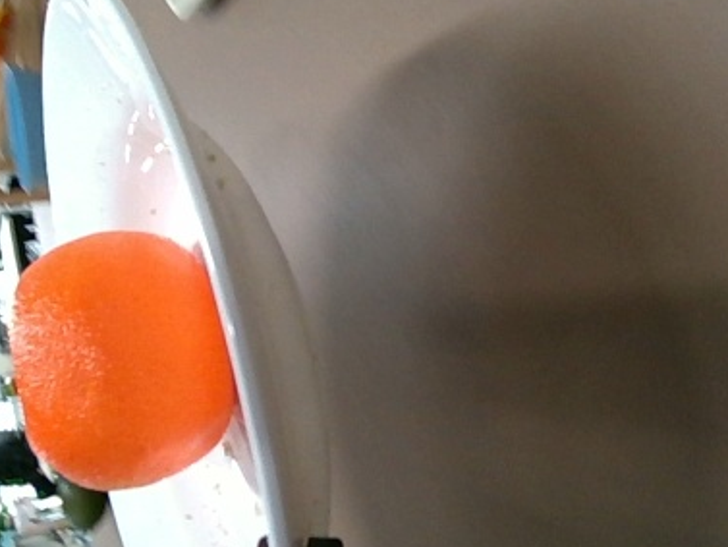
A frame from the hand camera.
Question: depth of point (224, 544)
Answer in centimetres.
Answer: About 23.5 centimetres from the camera.

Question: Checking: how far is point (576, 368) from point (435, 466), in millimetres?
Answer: The distance is about 83 millimetres.

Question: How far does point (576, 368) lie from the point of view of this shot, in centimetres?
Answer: Close to 19.2 centimetres.

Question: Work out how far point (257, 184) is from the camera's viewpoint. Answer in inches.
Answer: It's 14.6 inches away.

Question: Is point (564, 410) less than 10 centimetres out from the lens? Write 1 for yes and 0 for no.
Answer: 0

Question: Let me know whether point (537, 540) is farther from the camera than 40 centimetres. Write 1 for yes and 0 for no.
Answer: 0

